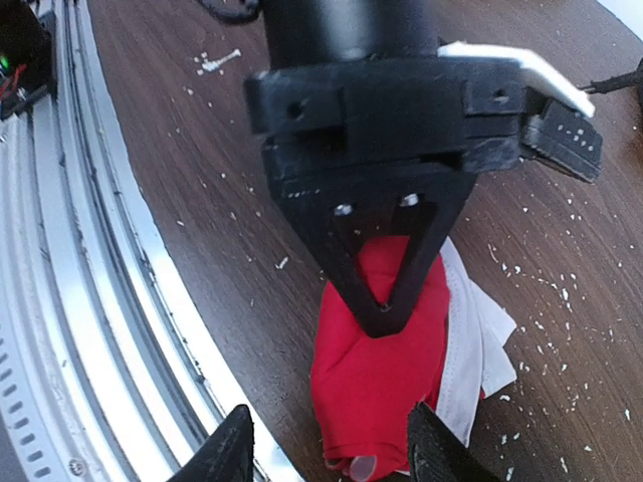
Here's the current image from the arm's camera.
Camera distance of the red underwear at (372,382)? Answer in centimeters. Close to 12.8cm.
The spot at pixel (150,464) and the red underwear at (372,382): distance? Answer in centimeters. I'd say 12.7cm.
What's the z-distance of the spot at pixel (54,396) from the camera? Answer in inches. Looks like 5.6in.
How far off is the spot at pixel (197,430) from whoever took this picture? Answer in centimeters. Roughly 14.9cm.
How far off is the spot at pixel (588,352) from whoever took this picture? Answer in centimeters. Around 16.2cm.
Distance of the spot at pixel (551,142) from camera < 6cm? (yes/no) no
